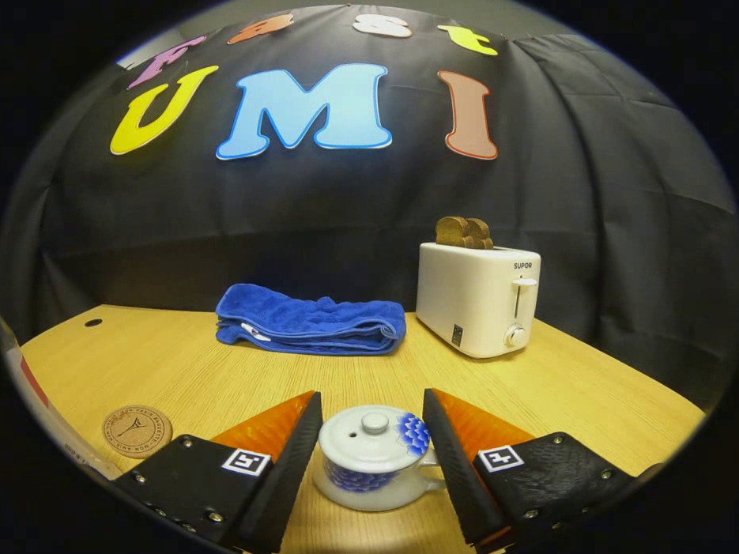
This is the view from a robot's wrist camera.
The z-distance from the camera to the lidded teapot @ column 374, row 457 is 3.4 inches.
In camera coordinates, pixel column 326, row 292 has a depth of 19.7 inches.
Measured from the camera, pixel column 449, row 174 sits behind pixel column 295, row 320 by 3.9 inches.
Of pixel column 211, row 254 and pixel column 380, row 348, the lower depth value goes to pixel column 380, row 348.
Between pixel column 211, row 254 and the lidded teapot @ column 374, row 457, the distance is 19.3 inches.
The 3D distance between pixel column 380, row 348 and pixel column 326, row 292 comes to 8.1 inches.
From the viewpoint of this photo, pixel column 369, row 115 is 16.6 inches away.
